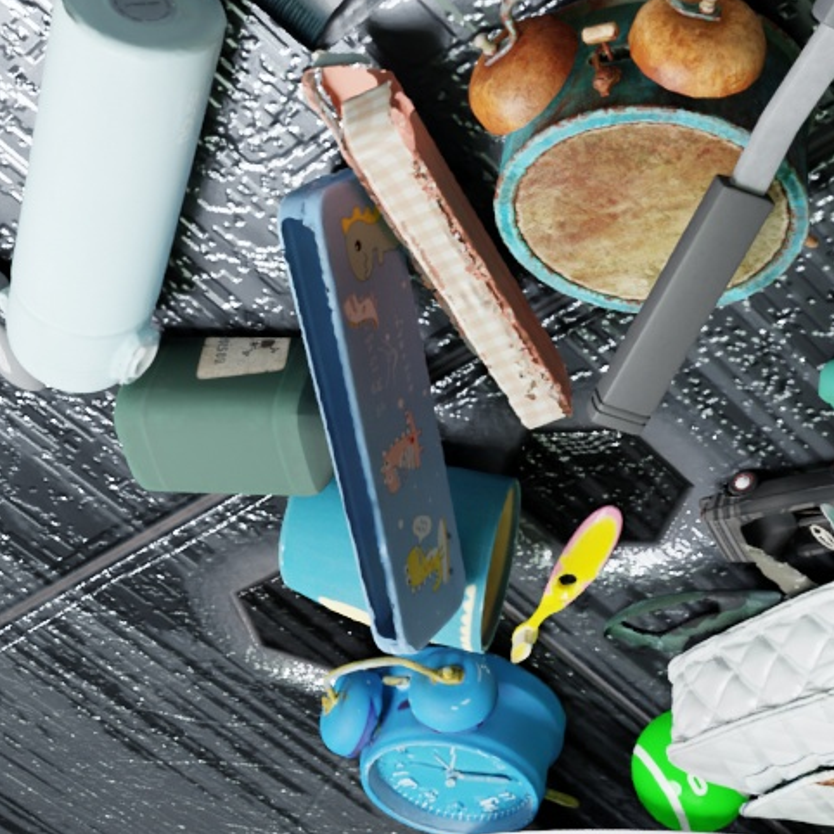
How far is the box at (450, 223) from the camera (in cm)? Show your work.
Endpoints: (327, 56), (559, 422)
True size ≈ 17.5 cm
Size in the image = √((559 - 327)² + (422 - 56)²) = 433 px
Focal length ≈ 1590 px
Depth = focal length × true size / size in the image = 1590 × 17.5 / 433 = 64.3 cm
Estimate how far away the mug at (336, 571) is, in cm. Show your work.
Endpoints: (278, 560), (511, 560)
True size ≈ 11.5 cm
Size in the image = 511 - 278 = 233 px
Depth = focal length × true size / size in the image = 1590 × 11.5 / 233 = 78.5 cm
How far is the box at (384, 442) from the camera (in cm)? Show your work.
Endpoints: (325, 176), (427, 644)
True size ≈ 20.3 cm
Size in the image = √((427 - 325)² + (644 - 176)²) = 479 px
Depth = focal length × true size / size in the image = 1590 × 20.3 / 479 = 67.4 cm
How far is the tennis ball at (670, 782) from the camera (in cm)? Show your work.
Endpoints: (642, 730), (727, 825)
True size ≈ 6.9 cm
Size in the image = √((727 - 642)² + (825 - 730)²) = 127 px
Depth = focal length × true size / size in the image = 1590 × 6.9 / 127 = 86.4 cm
